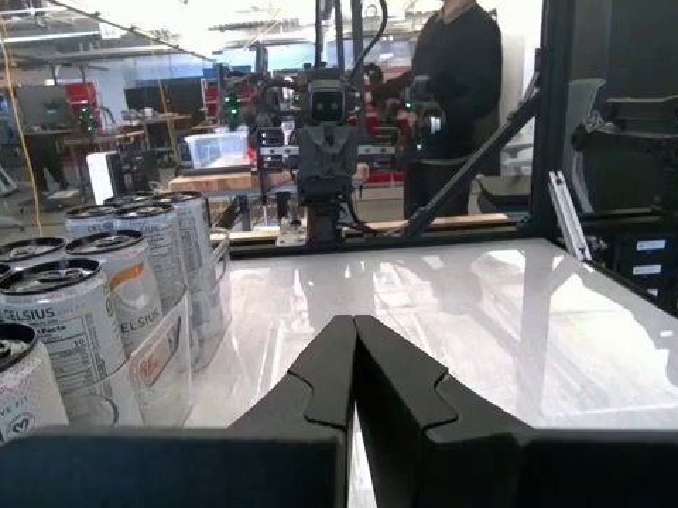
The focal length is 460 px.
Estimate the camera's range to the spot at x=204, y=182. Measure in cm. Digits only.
175.6
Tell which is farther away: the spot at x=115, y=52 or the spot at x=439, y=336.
spot at x=115, y=52
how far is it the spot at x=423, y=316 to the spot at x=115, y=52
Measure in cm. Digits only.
416.7
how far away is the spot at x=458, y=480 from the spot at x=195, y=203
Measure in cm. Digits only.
43.3
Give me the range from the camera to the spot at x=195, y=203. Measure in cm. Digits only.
44.6
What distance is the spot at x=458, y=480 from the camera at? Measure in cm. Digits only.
4.9
